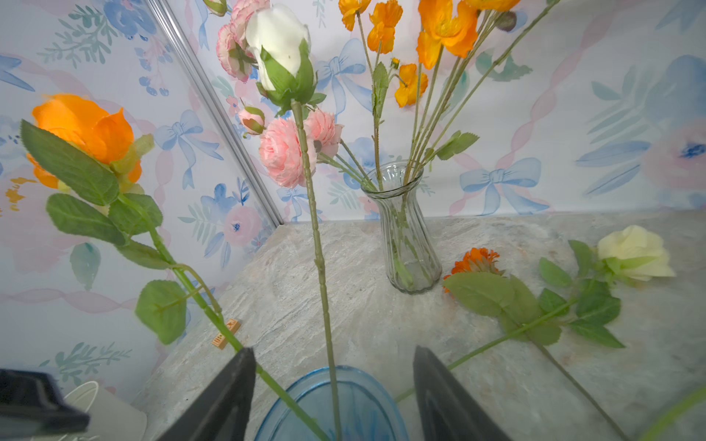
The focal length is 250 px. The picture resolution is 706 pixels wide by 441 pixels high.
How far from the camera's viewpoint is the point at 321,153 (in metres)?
0.336

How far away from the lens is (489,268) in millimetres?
400

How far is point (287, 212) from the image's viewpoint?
0.901 meters

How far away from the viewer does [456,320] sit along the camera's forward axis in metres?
0.403

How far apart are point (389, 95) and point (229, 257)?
63.9cm

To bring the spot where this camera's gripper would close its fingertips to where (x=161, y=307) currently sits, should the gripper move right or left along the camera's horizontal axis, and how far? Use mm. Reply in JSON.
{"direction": "left", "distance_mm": 97}

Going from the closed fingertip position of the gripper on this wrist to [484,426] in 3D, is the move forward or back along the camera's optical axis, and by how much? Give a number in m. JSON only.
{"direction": "back", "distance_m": 0.036}

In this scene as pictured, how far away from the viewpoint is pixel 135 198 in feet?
0.612

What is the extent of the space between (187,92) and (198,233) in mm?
371

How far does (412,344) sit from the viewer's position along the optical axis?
15.66 inches

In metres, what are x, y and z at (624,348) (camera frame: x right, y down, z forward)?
(0.350, 0.145, 0.301)

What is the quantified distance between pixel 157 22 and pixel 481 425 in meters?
0.914

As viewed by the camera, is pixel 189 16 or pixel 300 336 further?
pixel 189 16

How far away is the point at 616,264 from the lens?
1.166 feet

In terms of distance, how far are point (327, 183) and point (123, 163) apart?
58.3 centimetres

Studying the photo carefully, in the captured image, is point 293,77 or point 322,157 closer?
point 293,77

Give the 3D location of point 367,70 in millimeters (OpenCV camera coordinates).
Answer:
(64, -299, 528)

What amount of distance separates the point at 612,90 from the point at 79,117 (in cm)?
66.3

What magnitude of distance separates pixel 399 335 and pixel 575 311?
0.825 ft

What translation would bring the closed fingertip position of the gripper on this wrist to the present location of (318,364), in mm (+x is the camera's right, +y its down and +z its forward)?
(-34, 184, 337)

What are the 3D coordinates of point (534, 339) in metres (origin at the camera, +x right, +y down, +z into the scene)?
(0.272, 0.153, 0.340)

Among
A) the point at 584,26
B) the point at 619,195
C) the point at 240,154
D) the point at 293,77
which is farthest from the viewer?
the point at 240,154

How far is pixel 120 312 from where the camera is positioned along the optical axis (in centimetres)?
55.8

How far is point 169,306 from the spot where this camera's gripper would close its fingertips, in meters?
0.106

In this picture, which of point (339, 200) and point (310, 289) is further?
point (339, 200)

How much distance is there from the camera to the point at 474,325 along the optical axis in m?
0.387

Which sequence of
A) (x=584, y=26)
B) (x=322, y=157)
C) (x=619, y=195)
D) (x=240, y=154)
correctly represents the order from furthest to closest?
(x=240, y=154) > (x=619, y=195) > (x=584, y=26) > (x=322, y=157)
